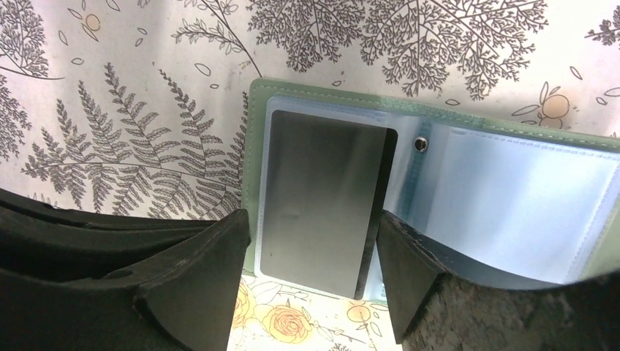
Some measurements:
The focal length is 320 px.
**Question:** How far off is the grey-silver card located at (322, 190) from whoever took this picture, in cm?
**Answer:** Around 14.5 centimetres.

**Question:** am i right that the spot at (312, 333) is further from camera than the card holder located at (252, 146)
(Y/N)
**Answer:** Y

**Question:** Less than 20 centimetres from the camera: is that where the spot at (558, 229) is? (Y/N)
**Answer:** Y

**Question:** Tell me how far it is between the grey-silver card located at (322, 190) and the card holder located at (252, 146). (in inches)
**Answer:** roughly 1.6 inches

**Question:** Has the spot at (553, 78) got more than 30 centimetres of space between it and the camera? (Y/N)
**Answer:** N

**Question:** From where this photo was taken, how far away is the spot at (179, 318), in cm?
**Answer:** It's 7.5 centimetres away.

